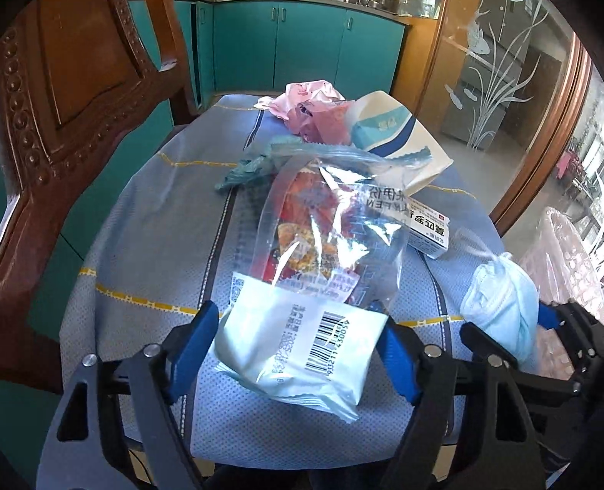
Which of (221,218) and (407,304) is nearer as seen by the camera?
(407,304)

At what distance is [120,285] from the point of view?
133mm

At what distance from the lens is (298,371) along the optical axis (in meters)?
0.09

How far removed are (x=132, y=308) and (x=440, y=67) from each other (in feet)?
4.72

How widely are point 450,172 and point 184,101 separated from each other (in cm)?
38.3

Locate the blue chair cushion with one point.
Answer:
[147, 241]

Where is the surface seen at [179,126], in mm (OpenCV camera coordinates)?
(-180, -177, 285)

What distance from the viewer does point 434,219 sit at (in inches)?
6.75

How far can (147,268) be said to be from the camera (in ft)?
0.48

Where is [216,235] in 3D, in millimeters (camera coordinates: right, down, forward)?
(-65, -8, 171)

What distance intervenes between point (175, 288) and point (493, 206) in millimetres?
964

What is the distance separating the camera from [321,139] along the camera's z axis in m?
0.21

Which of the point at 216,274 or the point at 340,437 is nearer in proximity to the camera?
the point at 340,437

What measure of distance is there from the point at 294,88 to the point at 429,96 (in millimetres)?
1170

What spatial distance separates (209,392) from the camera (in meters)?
0.11

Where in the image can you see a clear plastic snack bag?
(324, 241)

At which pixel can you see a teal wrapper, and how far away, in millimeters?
[247,168], 185 millimeters

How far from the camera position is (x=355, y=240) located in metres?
0.10

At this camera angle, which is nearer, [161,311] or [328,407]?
[328,407]

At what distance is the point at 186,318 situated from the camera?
0.13 m
